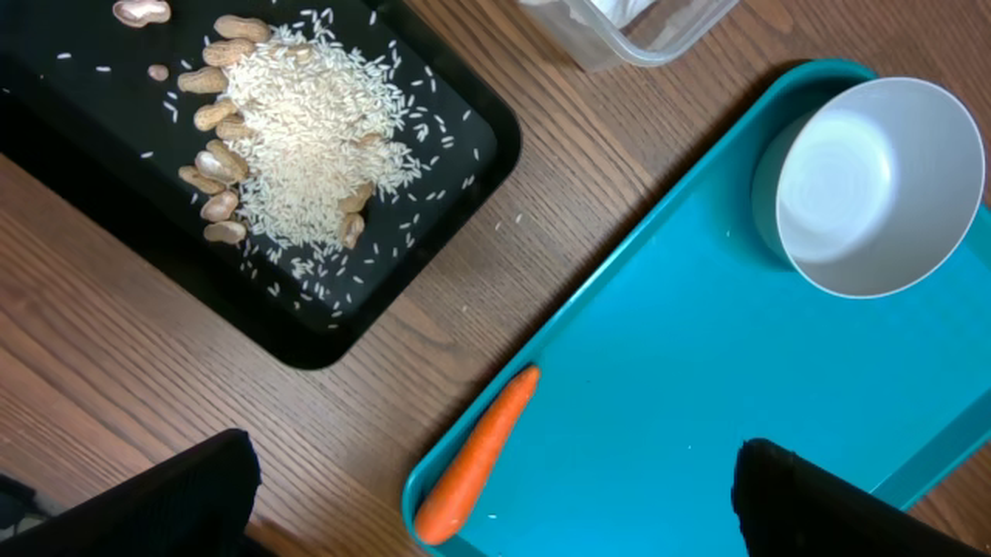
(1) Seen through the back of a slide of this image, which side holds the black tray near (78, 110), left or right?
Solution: right
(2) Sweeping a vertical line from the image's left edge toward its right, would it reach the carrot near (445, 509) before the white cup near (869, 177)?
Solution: yes
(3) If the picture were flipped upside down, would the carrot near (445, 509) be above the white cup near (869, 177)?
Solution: yes
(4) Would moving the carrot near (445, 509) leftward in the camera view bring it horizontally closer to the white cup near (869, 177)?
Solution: no
